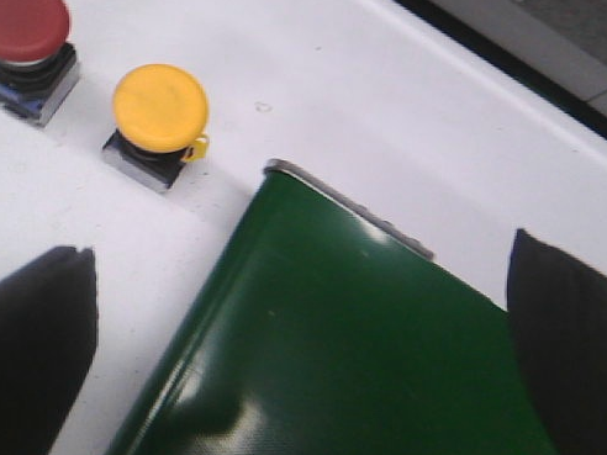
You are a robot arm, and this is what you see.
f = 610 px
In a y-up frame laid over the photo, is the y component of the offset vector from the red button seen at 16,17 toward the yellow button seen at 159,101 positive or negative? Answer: Negative
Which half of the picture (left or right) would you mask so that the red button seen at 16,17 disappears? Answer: Left
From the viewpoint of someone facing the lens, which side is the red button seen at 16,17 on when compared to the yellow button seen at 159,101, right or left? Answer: Right
